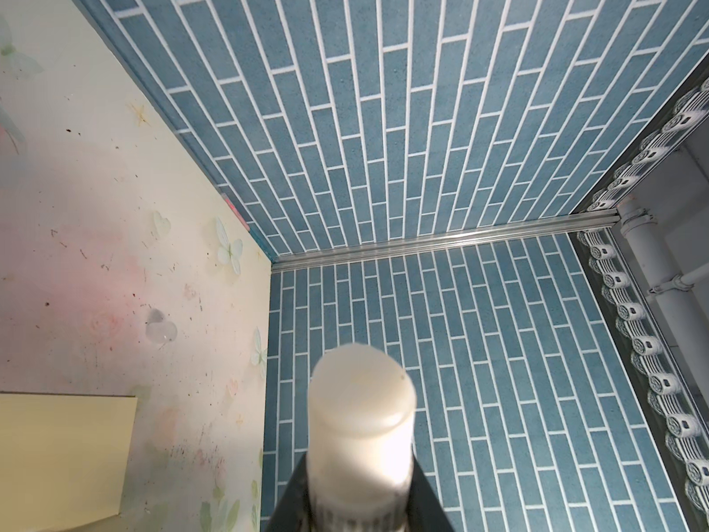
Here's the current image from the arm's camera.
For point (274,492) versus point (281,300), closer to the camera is point (274,492).
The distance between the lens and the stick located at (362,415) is 5.7 centimeters.
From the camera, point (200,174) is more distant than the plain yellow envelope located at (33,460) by 30.9 centimeters.
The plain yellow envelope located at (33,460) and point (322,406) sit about 33.3 centimeters from each other.
